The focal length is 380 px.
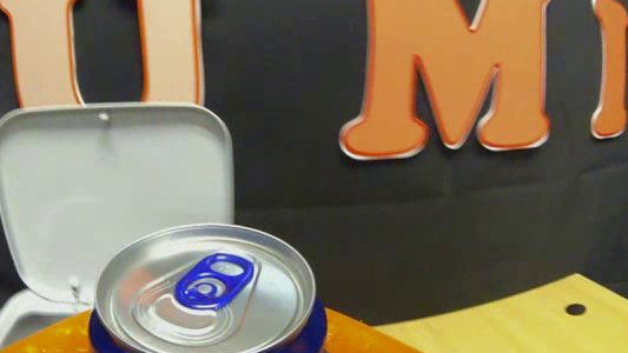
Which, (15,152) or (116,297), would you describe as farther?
(15,152)

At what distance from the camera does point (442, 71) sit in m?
0.480

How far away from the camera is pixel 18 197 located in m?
0.246

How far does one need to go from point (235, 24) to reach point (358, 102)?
7.54 inches

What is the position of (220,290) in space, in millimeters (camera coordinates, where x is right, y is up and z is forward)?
(-25, -38, 103)

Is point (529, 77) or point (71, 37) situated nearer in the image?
point (71, 37)

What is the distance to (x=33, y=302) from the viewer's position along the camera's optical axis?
270 millimetres

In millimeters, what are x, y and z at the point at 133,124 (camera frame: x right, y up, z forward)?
(-143, 46, 273)

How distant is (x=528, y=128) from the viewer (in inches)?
21.79

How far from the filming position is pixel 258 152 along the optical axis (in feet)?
1.559

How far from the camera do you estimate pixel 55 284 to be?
28.7cm

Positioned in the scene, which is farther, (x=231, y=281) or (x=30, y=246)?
(x=30, y=246)

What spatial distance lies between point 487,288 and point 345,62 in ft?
1.970

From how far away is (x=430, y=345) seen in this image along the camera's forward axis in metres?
0.641

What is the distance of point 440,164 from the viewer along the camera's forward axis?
53.7cm

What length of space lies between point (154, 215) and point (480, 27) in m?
0.502

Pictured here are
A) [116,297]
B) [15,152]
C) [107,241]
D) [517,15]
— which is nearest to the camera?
[116,297]

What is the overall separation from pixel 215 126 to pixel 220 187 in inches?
2.47

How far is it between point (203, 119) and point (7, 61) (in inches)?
14.80

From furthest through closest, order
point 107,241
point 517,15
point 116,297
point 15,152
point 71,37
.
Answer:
1. point 517,15
2. point 71,37
3. point 107,241
4. point 15,152
5. point 116,297

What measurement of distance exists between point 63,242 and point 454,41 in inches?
21.20

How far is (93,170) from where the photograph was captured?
0.271m

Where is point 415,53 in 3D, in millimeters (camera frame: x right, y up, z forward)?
(142, 175, 463)
